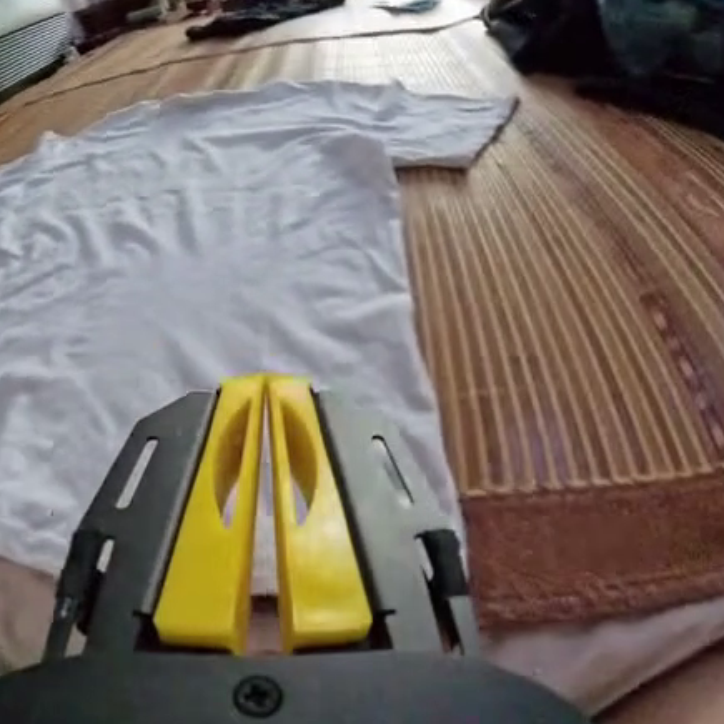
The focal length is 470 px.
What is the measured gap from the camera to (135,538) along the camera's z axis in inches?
2.68

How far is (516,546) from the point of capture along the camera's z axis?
241 mm

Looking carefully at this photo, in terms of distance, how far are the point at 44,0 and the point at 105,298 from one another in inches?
101.30

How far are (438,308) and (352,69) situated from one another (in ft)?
2.337

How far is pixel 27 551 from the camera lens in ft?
0.811

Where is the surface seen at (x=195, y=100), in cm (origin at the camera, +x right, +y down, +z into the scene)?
(-30.2, -49.8, 76.7)

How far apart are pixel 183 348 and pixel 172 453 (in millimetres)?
296

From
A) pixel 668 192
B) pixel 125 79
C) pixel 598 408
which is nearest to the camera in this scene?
pixel 598 408

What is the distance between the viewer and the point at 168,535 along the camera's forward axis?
70mm

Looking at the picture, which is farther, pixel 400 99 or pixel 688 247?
pixel 400 99

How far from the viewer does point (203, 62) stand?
3.334 ft

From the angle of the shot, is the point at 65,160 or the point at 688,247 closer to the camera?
the point at 688,247

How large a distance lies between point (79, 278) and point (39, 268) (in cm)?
7.9

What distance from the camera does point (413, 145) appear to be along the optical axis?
567 mm

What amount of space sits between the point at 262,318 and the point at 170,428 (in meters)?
0.295

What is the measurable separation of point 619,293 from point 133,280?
44.4 cm

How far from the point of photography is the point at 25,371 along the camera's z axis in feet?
1.135

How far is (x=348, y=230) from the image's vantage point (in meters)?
0.454

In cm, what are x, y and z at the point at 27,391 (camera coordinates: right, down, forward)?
(-28.0, 3.1, 33.1)

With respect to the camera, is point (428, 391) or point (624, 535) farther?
point (428, 391)

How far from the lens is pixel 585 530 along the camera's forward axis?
9.51 inches

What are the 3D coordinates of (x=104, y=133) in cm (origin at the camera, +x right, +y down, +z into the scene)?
(-47.6, -43.2, 72.9)

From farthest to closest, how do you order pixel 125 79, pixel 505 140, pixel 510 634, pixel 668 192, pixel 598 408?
1. pixel 125 79
2. pixel 505 140
3. pixel 668 192
4. pixel 598 408
5. pixel 510 634
